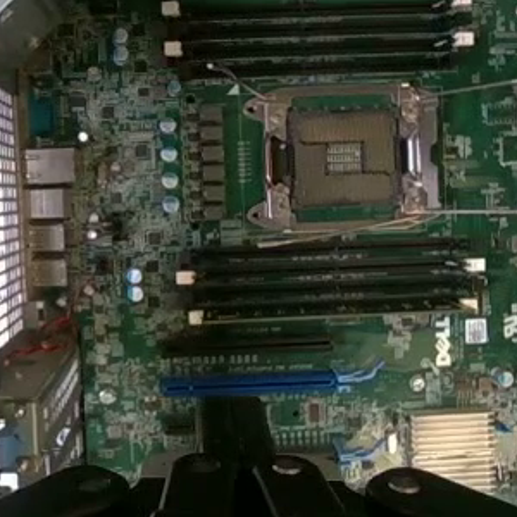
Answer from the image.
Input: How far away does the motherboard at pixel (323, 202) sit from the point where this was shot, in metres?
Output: 0.353
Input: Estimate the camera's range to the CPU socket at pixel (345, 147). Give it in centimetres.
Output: 35.4
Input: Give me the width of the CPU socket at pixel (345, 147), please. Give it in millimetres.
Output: 84
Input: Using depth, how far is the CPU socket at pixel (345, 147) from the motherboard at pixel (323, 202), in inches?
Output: 1.2
